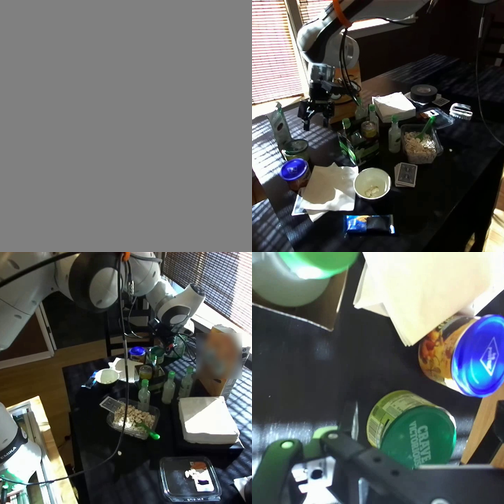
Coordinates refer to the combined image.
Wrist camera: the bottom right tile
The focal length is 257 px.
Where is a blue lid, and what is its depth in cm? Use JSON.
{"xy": [483, 355], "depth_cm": 26.8}
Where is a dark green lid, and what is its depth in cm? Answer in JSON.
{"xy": [418, 437], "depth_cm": 25.8}
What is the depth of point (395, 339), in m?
0.29
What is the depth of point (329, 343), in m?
0.26
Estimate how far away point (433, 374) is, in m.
0.29
